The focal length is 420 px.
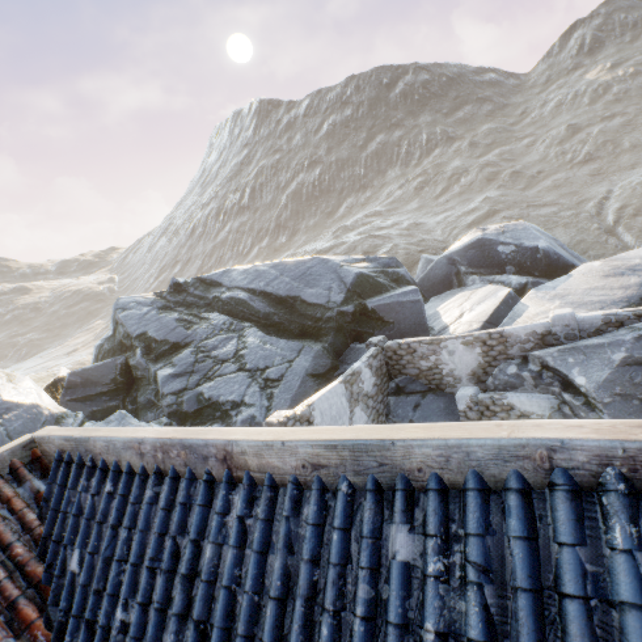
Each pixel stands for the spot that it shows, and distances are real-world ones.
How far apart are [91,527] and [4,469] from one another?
130cm

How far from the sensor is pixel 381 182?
7809 cm

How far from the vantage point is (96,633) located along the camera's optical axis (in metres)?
3.09

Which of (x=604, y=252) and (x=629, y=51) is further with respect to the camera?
(x=629, y=51)

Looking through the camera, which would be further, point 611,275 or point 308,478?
point 611,275

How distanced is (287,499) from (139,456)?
1535 millimetres

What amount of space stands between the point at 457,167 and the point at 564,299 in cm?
5416

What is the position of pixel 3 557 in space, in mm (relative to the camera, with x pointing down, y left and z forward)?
(1918, 2563, 3676)

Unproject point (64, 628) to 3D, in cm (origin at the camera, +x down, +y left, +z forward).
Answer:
(225, 186, 329)

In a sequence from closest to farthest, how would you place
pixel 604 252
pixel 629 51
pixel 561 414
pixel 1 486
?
pixel 1 486
pixel 561 414
pixel 604 252
pixel 629 51

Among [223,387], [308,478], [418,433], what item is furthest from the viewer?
[223,387]

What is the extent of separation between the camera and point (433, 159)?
7429 cm

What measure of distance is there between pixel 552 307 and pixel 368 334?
7.38 meters

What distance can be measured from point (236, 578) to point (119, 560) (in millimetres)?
1154

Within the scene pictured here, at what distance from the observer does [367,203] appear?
7543cm

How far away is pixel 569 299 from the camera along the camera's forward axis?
1587cm

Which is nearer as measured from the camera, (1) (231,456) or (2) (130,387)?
(1) (231,456)

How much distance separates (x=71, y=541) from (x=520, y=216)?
4565 centimetres

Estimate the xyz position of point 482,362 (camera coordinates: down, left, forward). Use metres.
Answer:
(1.39, -5.56, 13.93)

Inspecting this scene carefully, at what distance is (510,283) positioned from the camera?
1935 cm

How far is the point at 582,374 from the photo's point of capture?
37.0 ft

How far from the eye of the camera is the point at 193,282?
69.7ft

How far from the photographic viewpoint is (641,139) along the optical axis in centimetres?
4689
